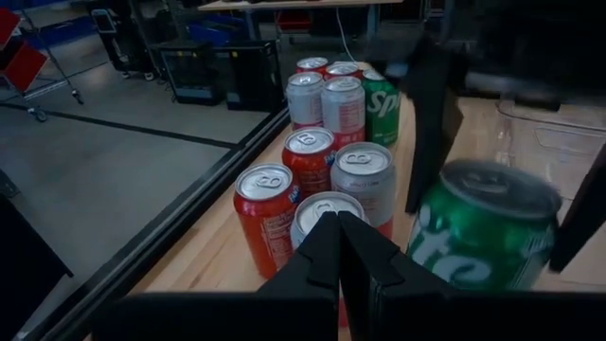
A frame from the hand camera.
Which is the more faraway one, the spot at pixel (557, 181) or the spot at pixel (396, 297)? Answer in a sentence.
As for the spot at pixel (557, 181) and the spot at pixel (396, 297), the farther away is the spot at pixel (557, 181).

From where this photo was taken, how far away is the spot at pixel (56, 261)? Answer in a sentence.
The camera sees the spot at pixel (56, 261) at a depth of 133.7 centimeters.

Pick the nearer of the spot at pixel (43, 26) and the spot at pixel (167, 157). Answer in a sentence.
Depth-wise, of the spot at pixel (43, 26) and the spot at pixel (167, 157), the nearer is the spot at pixel (167, 157).

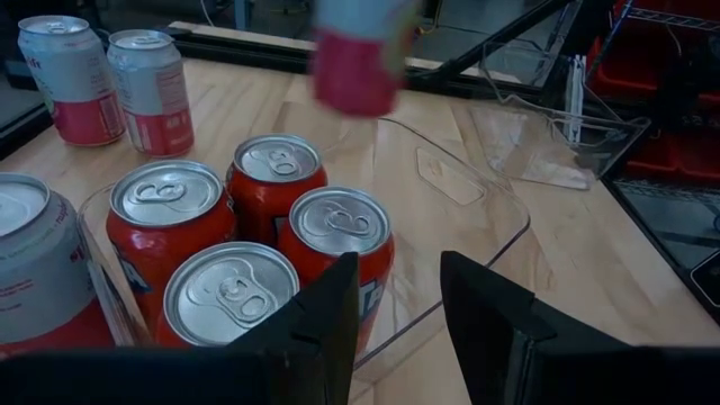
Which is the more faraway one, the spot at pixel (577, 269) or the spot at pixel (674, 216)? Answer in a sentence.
As for the spot at pixel (577, 269) and the spot at pixel (674, 216), the farther away is the spot at pixel (674, 216).

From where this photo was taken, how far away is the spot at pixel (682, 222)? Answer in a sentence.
The camera sees the spot at pixel (682, 222) at a depth of 202.7 centimeters.

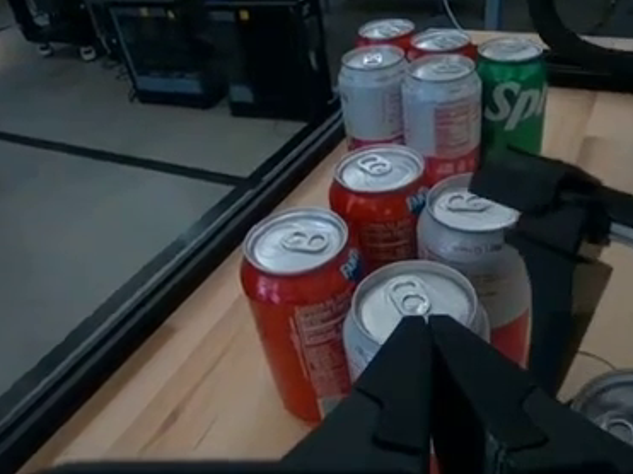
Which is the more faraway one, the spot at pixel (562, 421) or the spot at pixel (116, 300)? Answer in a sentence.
As for the spot at pixel (562, 421) and the spot at pixel (116, 300), the farther away is the spot at pixel (116, 300).

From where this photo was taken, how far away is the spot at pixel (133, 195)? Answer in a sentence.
The camera sees the spot at pixel (133, 195) at a depth of 235.7 centimeters.

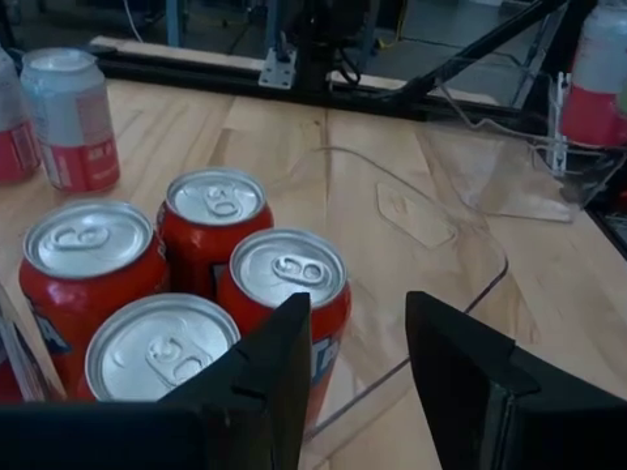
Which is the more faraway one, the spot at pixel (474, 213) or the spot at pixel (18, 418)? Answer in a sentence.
As for the spot at pixel (474, 213) and the spot at pixel (18, 418), the farther away is the spot at pixel (474, 213).

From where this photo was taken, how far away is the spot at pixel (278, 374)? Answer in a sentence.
The camera sees the spot at pixel (278, 374) at a depth of 6.4 centimeters.

